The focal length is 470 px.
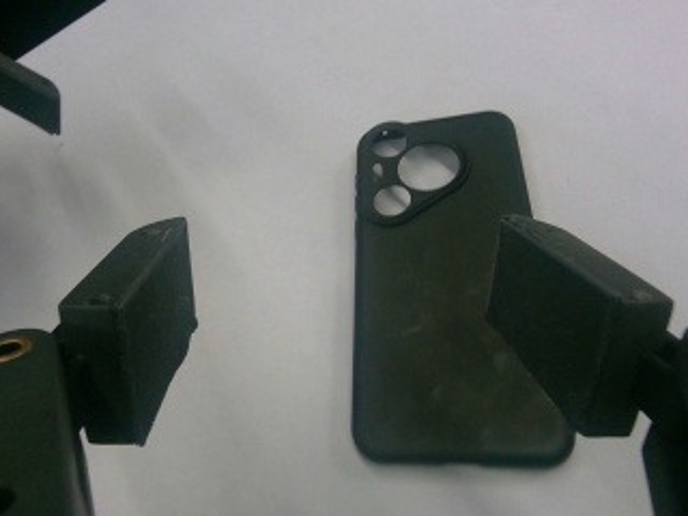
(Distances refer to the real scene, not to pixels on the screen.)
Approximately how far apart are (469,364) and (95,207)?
23.9 cm

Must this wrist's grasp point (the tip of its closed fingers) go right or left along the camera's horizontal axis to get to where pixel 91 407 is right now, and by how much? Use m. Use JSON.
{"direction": "left", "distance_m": 0.040}

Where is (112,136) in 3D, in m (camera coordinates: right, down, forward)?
(-0.161, -0.085, 0.314)

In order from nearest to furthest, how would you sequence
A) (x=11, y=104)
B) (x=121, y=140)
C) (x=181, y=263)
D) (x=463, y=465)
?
1. (x=181, y=263)
2. (x=463, y=465)
3. (x=11, y=104)
4. (x=121, y=140)

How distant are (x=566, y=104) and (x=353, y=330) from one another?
15.9 centimetres

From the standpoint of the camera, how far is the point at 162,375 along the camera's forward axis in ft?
0.27

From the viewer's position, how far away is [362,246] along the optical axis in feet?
0.71

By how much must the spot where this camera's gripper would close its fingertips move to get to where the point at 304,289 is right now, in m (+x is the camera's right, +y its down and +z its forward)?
(-0.019, 0.008, 0.109)

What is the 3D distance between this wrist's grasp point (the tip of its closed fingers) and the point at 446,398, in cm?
8.6

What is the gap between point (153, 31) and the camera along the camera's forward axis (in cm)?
36.9

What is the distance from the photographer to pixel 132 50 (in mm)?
362

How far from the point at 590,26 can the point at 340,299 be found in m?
0.21

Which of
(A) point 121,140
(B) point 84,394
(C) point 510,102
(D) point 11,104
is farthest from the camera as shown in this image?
(A) point 121,140

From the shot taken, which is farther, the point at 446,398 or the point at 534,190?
the point at 534,190

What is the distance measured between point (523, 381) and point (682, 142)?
136mm

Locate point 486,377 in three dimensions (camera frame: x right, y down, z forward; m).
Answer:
(0.052, 0.044, 0.176)

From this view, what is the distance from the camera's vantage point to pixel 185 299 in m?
0.09

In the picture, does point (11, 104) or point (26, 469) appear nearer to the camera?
point (26, 469)

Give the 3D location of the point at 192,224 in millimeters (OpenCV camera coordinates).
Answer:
(-86, -19, 258)

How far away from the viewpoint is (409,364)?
0.18 m

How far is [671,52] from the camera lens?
0.24m

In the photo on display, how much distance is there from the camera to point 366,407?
0.593 ft

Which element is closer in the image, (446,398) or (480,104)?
(446,398)

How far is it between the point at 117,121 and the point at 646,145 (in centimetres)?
31.8

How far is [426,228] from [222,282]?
10.4 cm

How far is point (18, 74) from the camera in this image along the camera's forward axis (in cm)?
19.8

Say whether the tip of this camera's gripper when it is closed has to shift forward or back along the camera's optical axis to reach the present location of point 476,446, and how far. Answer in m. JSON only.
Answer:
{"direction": "forward", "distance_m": 0.053}
